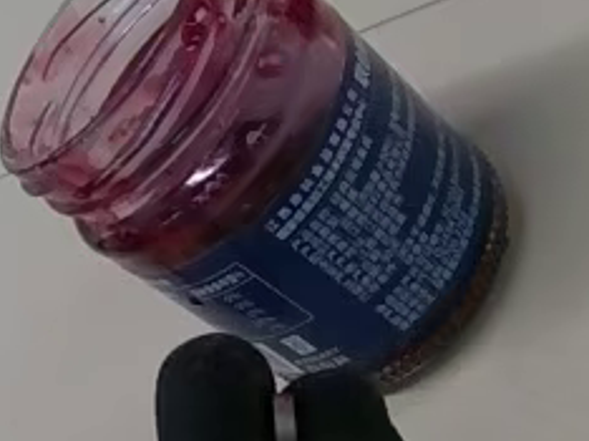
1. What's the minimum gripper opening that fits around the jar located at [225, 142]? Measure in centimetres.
5.1 centimetres.
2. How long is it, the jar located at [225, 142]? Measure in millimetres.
90 millimetres.
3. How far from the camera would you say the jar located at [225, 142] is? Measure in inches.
5.8 inches.
